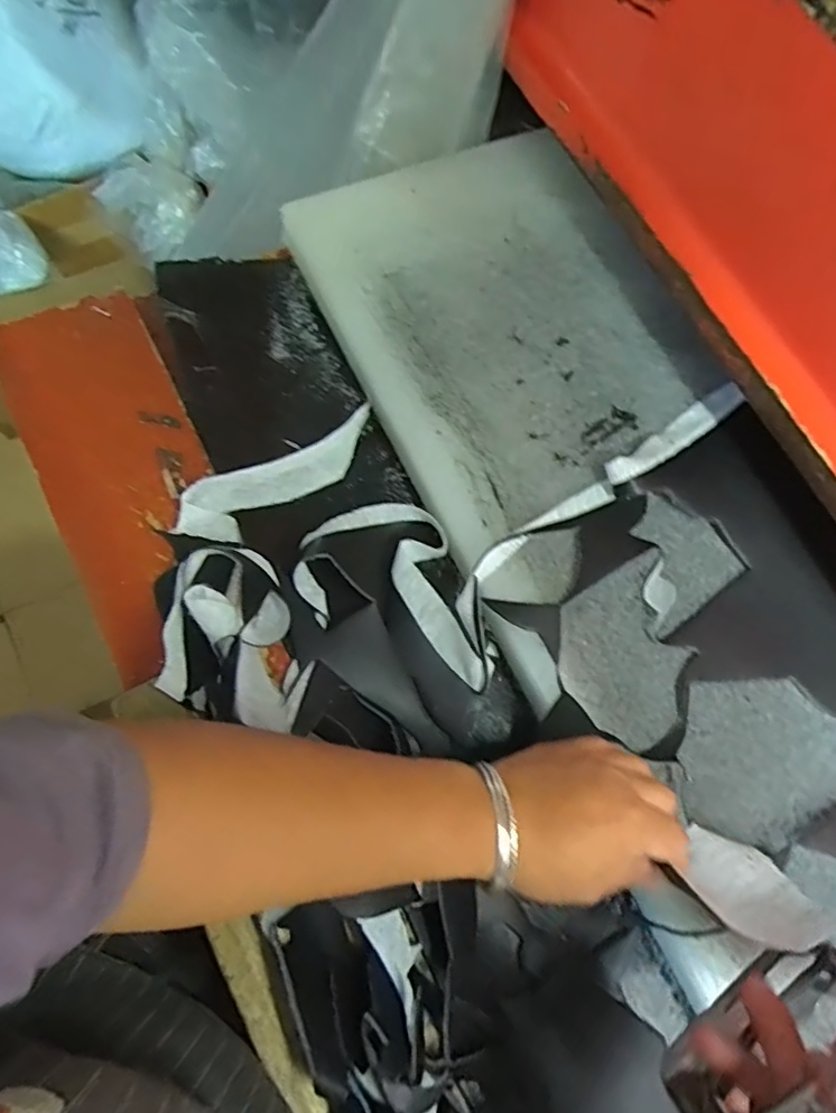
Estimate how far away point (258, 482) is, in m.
0.456
